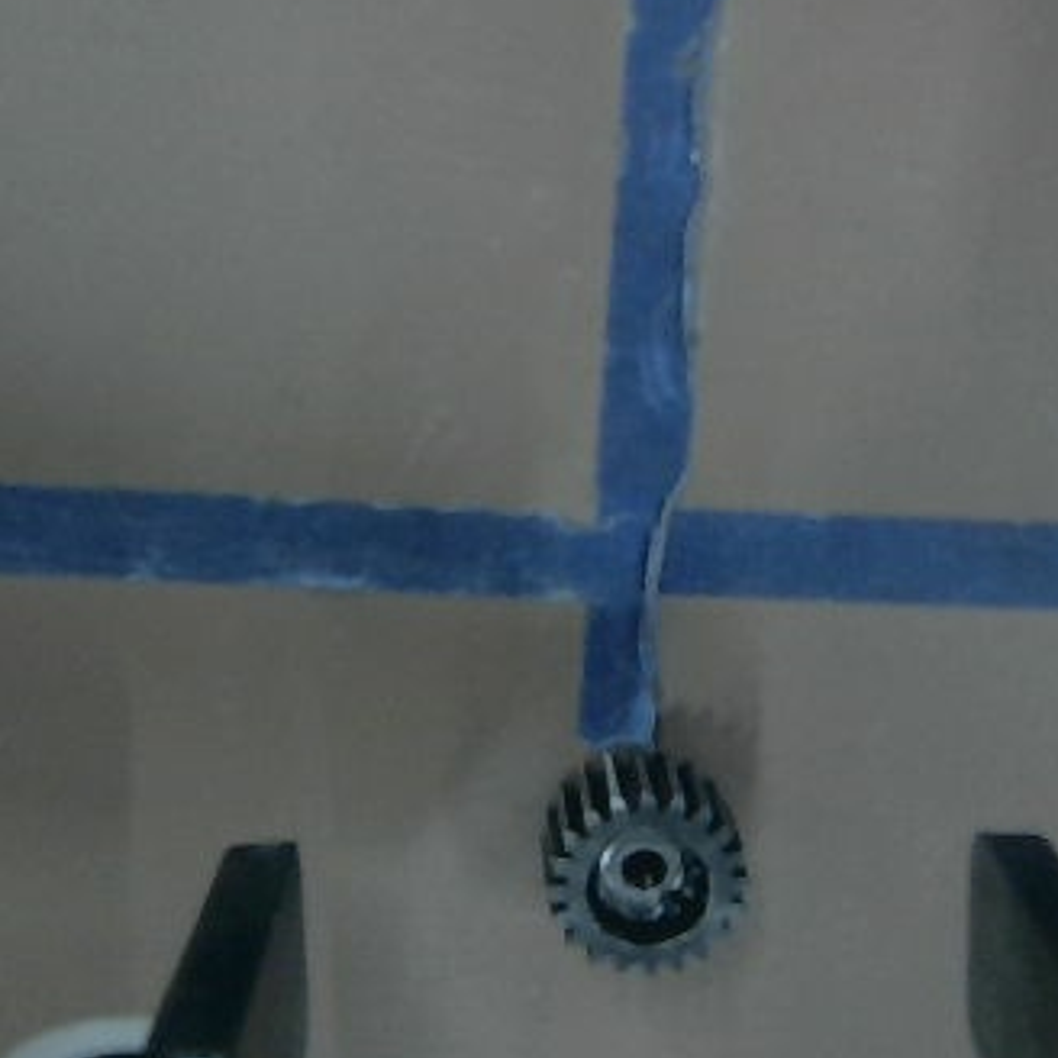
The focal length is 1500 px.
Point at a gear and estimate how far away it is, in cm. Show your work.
Pixel: (646, 875)
Edge pixels: (628, 751), (659, 965)
Size in the image = sqrt((659 - 628)^2 + (965 - 751)^2) = 216 px
Actual size: about 2.3 cm
Depth = focal length * actual size / size in the image = 1500 * 2.3 / 216 = 16.0 cm
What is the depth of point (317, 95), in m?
0.154
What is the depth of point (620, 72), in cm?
15.4
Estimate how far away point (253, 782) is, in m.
0.167
